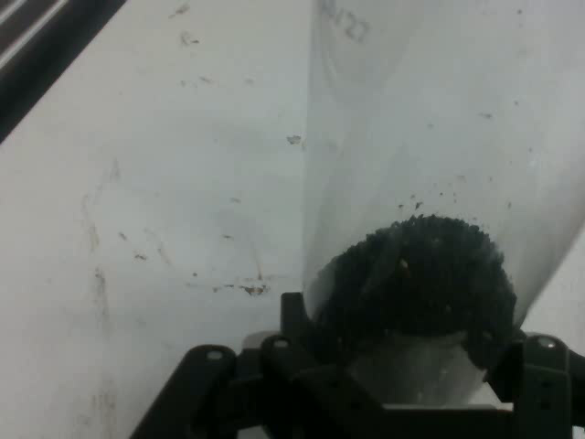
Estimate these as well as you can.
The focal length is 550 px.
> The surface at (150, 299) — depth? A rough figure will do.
9 in.
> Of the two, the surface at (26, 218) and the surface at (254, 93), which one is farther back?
The surface at (254, 93).
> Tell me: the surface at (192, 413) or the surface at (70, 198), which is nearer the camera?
The surface at (192, 413).
